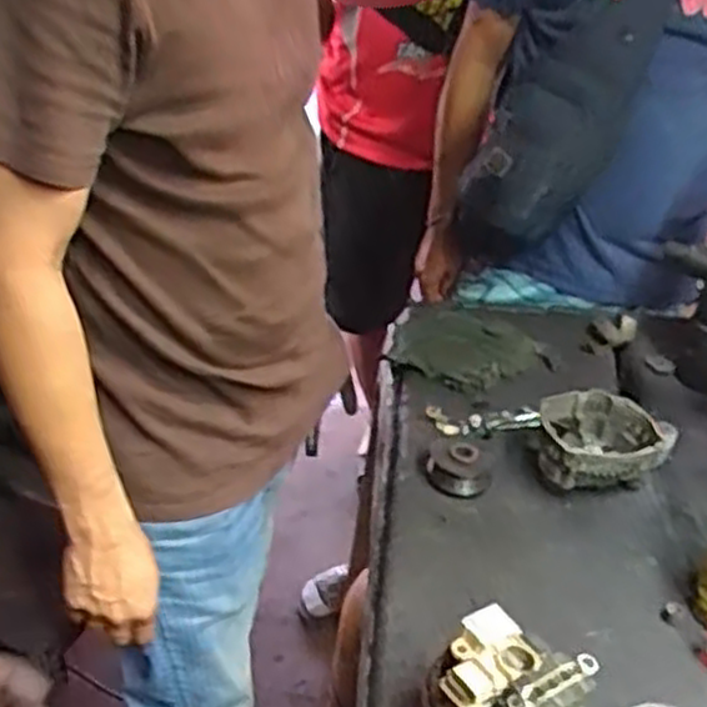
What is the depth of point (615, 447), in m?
0.935
